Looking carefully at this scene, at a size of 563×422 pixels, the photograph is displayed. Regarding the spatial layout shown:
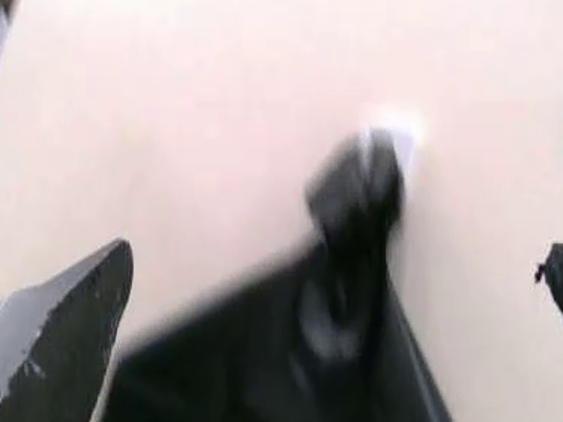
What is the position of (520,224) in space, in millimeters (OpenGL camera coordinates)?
(158, -7, -322)

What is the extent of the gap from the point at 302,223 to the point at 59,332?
0.321 meters

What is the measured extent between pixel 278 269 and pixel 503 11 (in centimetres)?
22.2

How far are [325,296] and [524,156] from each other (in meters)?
0.156

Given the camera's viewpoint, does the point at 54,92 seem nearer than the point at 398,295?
No

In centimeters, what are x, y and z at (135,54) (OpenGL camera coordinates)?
(-16.5, 13.1, -55.9)

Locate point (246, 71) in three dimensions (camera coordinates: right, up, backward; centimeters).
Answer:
(-3.4, 10.0, -47.5)

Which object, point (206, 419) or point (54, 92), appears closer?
point (206, 419)

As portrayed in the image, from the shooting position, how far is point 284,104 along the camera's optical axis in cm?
44.4

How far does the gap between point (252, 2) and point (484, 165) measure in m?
0.262

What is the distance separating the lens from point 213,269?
0.434m

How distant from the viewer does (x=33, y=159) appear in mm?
600

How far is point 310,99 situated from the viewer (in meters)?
0.432

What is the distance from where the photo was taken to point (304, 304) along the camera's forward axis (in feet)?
1.192

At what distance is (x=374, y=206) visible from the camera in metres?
0.324

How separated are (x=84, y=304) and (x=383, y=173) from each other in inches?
10.40

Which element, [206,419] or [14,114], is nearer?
[206,419]

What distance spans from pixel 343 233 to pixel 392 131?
0.291 feet

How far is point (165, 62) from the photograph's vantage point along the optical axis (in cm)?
53.2

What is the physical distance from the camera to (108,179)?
52.9 cm

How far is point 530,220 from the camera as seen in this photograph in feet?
1.049
